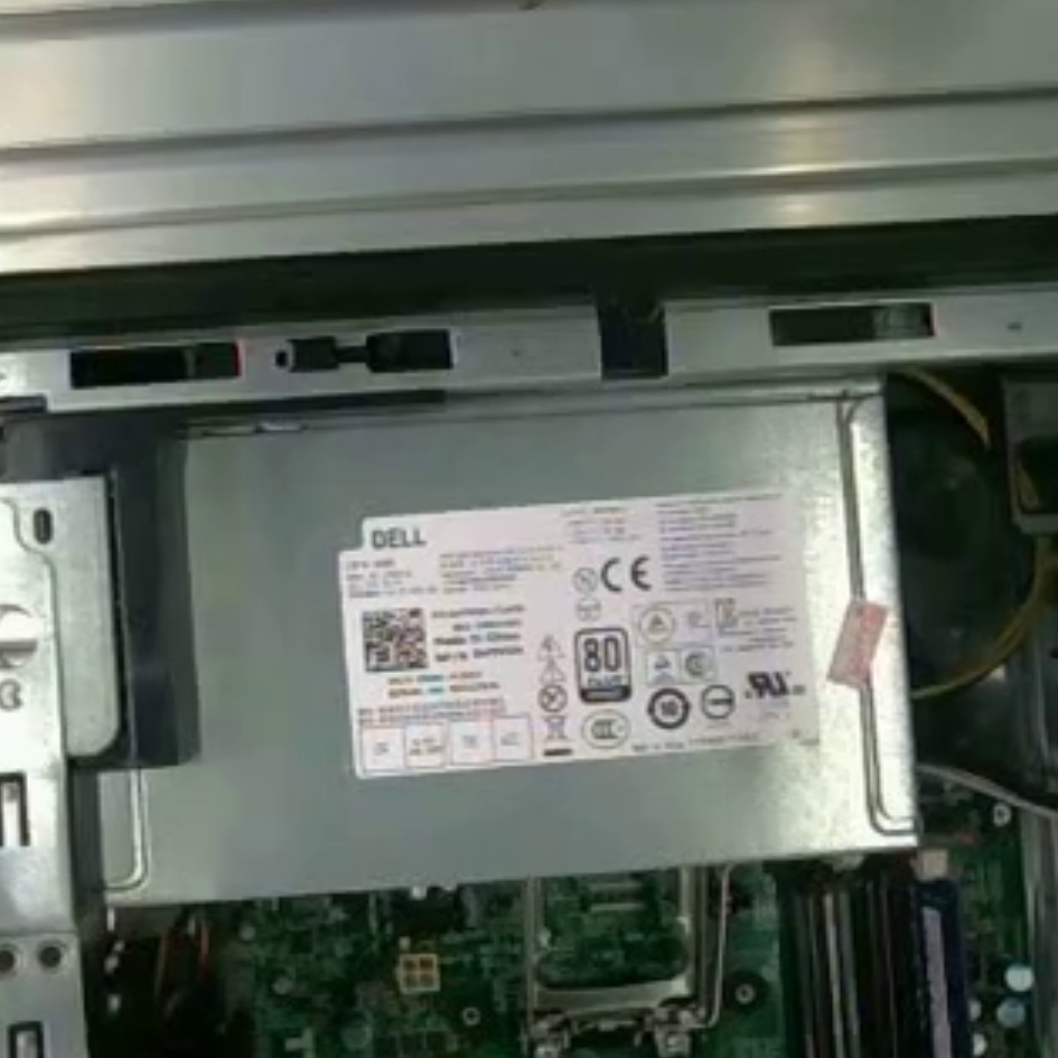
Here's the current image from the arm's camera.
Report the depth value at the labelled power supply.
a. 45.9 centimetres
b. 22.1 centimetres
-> b. 22.1 centimetres
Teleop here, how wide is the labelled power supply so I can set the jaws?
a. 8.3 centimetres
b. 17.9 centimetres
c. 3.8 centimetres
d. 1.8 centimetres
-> a. 8.3 centimetres
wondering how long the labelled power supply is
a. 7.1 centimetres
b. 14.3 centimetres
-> b. 14.3 centimetres
